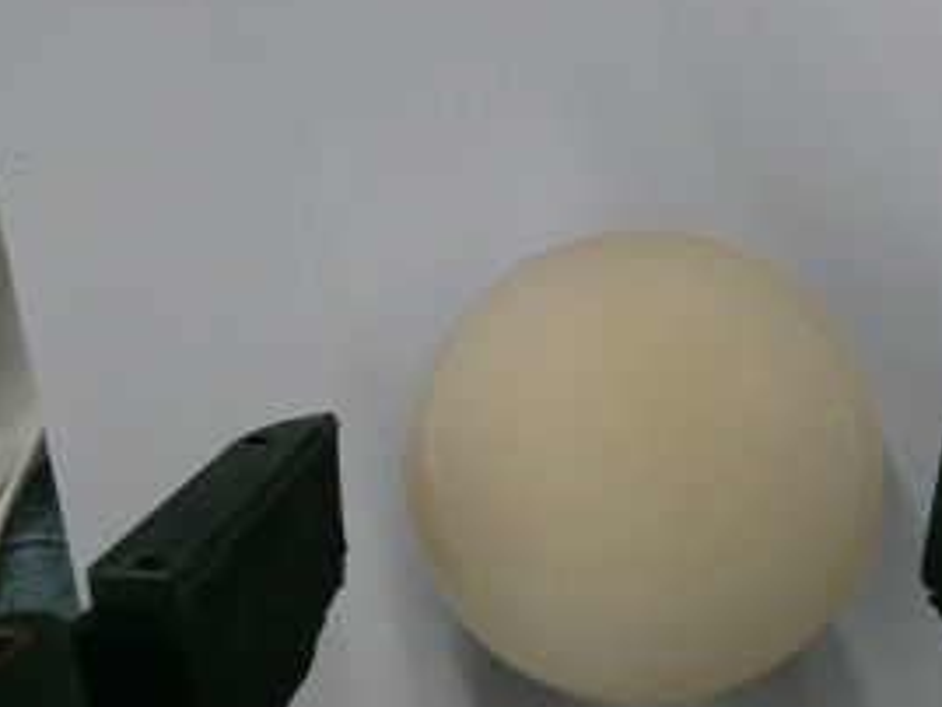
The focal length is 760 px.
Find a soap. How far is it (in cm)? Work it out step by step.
Location: (646, 435)
Edges: (407, 467), (880, 467)
Apparent size = 880 - 407 = 473 px
Physical size ≈ 6.3 cm
Distance = focal length · physical size / apparent size = 760 · 6.3 / 473 = 10.1 cm
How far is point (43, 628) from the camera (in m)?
0.063
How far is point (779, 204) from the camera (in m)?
0.143
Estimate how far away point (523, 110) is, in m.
0.151
